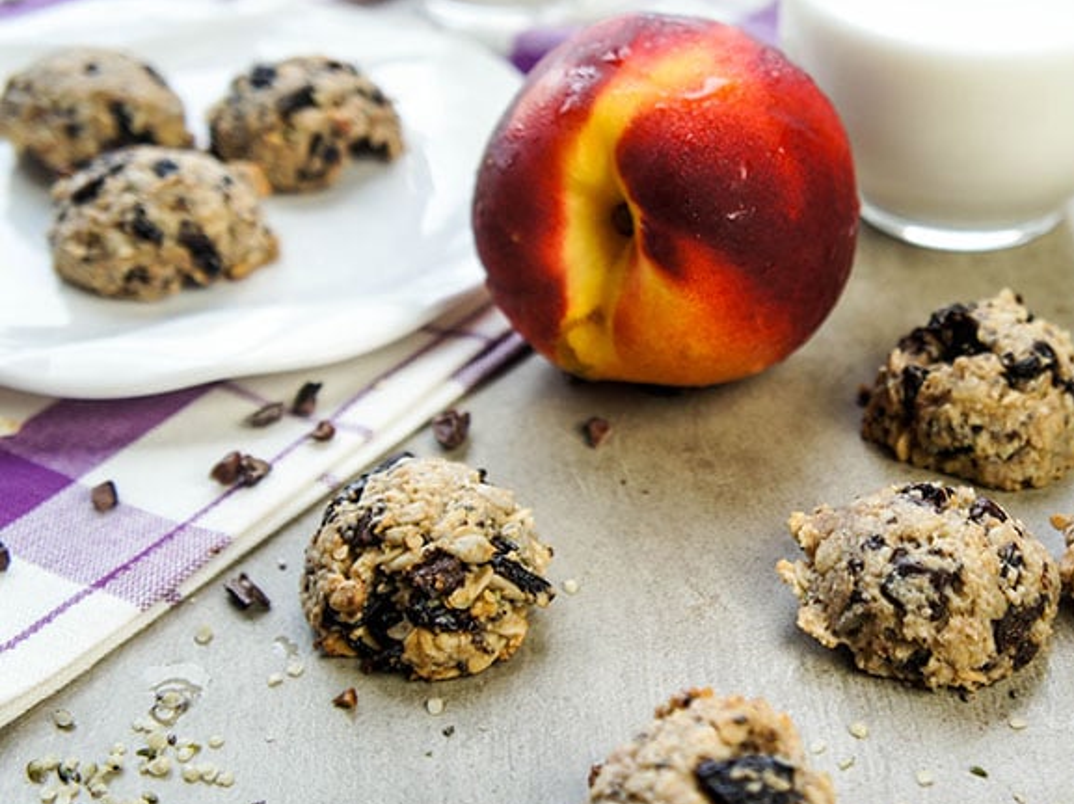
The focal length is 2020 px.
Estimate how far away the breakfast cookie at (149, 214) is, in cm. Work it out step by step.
Endpoints: (48, 237), (278, 239)
True size ≈ 4.5 cm
Size in the image = √((278 - 48)² + (239 - 237)²) = 230 px
Depth = focal length · true size / size in the image = 2020 · 4.5 / 230 = 39.5 cm
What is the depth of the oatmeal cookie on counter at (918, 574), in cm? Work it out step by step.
Endpoints: (781, 579), (1060, 579)
True size ≈ 4.5 cm
Size in the image = 1060 - 781 = 279 px
Depth = focal length · true size / size in the image = 2020 · 4.5 / 279 = 32.6 cm
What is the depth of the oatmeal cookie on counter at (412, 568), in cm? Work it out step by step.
Endpoints: (300, 590), (555, 590)
True size ≈ 4.1 cm
Size in the image = 555 - 300 = 255 px
Depth = focal length · true size / size in the image = 2020 · 4.1 / 255 = 32.5 cm
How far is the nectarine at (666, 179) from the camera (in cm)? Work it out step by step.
Endpoints: (472, 201), (859, 201)
True size ≈ 7.0 cm
Size in the image = 859 - 472 = 387 px
Depth = focal length · true size / size in the image = 2020 · 7.0 / 387 = 36.5 cm
